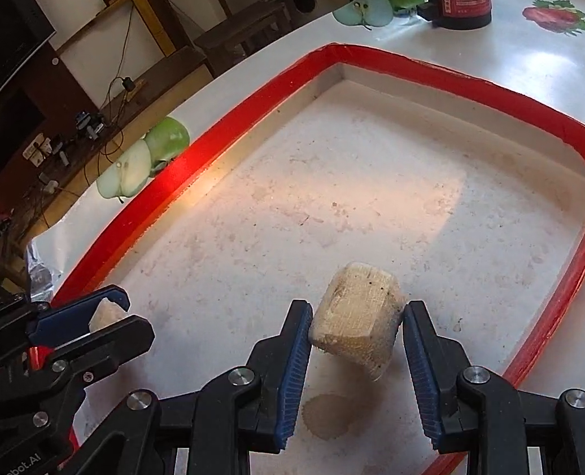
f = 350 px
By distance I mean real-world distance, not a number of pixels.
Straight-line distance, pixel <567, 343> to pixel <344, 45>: 8.7 in.
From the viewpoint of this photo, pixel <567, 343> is 4.0 in away.
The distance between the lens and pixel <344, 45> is 8.3 in.
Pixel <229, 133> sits 8.5 in from the camera.
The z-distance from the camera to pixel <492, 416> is 2.4 in.
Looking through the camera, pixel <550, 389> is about 3.8 in away.
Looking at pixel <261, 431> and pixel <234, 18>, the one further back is pixel <234, 18>.
